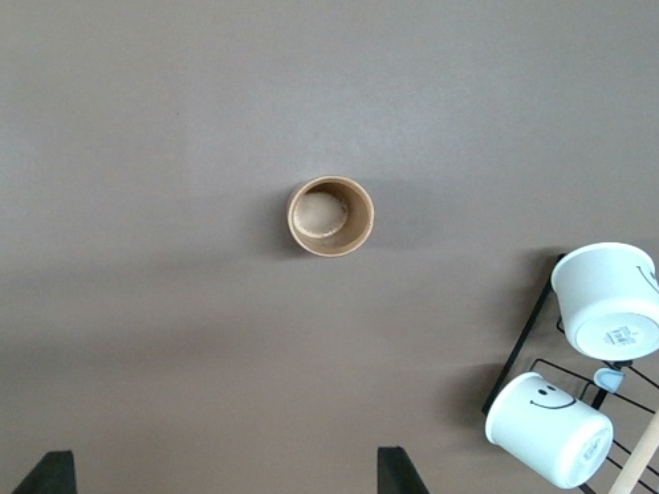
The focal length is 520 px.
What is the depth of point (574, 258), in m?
0.53
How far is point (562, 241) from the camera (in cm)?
60.8
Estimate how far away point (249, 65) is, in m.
0.58
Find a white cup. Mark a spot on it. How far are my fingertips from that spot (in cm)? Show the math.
Where the fingertips would meet: pixel (229, 456), depth ≈ 16.4 cm
White cup: pixel (614, 313), depth ≈ 46.8 cm
Ahead = object depth − fingertip depth = 46.8 − 16.4 = 30.4 cm
Right of the fingertips ≈ 33.4 cm
Down from the fingertips ≈ -2.0 cm
Distance = √(ahead² + right² + down²) = √(30.4² + 33.4² + (-2.0)²) = 45.2 cm
